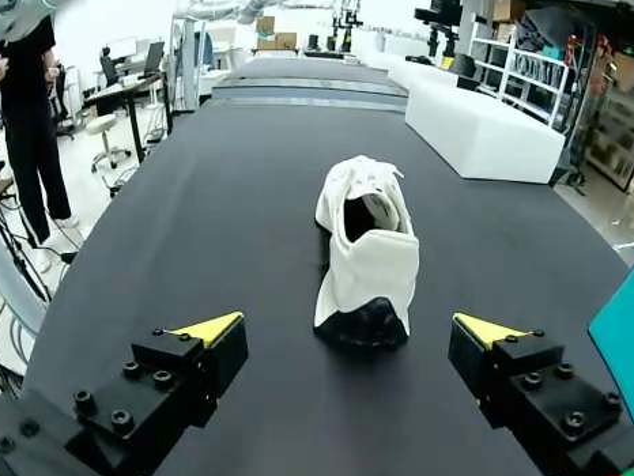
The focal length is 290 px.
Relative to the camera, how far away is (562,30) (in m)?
1.608

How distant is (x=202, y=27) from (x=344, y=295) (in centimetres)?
220.5

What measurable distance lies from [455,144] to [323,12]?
13.605 feet

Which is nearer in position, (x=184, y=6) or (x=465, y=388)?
(x=465, y=388)

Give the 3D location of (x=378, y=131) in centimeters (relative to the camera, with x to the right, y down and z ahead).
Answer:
(16.2, -28.5, 71.3)

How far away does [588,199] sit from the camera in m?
2.220

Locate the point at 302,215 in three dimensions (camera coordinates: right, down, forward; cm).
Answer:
(-2.0, -3.1, 40.3)

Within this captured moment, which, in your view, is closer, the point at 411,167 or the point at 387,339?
the point at 387,339

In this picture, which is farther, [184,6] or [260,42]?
[260,42]

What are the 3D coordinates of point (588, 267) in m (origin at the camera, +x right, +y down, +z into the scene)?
(0.465, 0.065, 0.327)

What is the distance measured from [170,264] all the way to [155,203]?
0.149 meters

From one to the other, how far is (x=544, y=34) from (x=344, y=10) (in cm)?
262.2

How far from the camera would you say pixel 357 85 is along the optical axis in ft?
4.247

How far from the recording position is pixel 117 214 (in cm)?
37.7

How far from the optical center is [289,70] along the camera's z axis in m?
1.573

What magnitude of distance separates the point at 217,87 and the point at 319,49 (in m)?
3.135

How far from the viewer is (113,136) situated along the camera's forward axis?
270.5 cm

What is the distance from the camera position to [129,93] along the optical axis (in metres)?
1.324

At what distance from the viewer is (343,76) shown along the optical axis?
1453 mm

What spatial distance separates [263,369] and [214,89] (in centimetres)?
126.6

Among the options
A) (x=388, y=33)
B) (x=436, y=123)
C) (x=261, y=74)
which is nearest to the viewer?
(x=436, y=123)

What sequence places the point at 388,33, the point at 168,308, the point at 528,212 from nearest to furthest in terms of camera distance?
1. the point at 168,308
2. the point at 528,212
3. the point at 388,33

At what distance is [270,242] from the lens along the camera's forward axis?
355 millimetres
